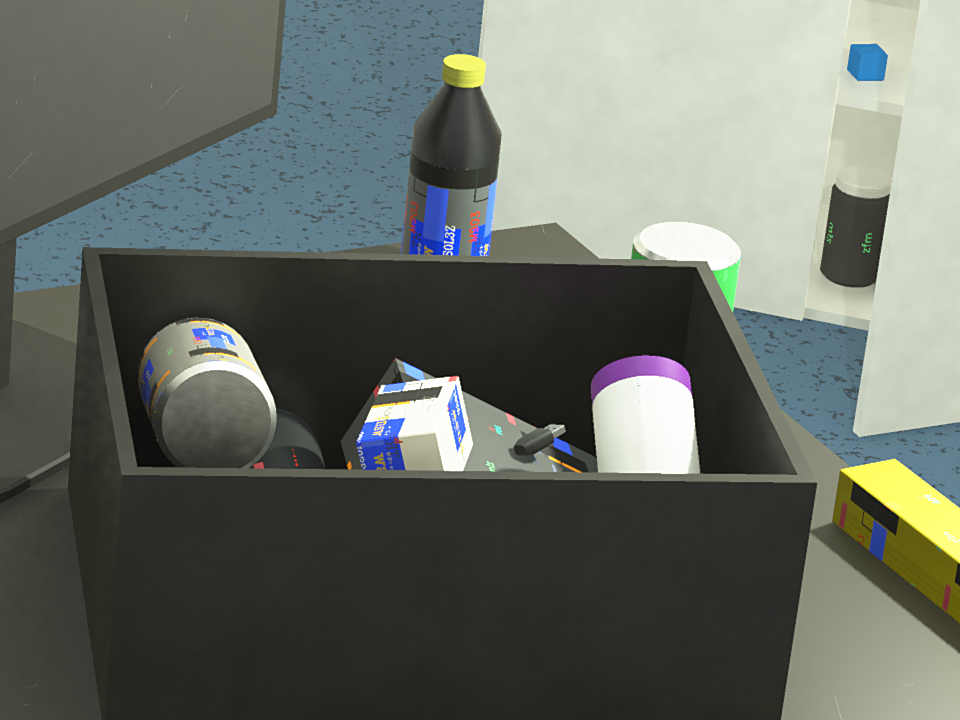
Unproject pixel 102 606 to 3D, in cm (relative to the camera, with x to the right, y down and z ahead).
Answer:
(-21.9, 14.3, 231.1)

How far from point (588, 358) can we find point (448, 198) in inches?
12.05

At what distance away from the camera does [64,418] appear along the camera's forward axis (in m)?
2.62

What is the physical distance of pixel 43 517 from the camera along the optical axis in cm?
251.4

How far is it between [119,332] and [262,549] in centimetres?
29.6

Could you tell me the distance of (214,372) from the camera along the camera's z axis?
2.39 meters

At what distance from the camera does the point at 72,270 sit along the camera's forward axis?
4527 millimetres

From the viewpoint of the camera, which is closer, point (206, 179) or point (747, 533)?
point (747, 533)

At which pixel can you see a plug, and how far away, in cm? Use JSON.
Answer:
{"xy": [538, 440], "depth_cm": 244.6}

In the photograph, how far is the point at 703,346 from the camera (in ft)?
8.27

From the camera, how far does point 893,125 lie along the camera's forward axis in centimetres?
481.7

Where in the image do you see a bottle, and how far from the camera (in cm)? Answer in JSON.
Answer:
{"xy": [453, 167], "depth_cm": 281.9}

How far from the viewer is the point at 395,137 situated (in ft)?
16.30

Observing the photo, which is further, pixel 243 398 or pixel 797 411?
pixel 797 411

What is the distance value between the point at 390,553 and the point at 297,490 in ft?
0.23

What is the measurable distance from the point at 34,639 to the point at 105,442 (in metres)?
0.14

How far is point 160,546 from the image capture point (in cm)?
223.9

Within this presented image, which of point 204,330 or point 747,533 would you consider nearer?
point 747,533

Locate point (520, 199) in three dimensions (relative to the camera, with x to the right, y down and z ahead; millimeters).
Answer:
(47, -186, 4621)
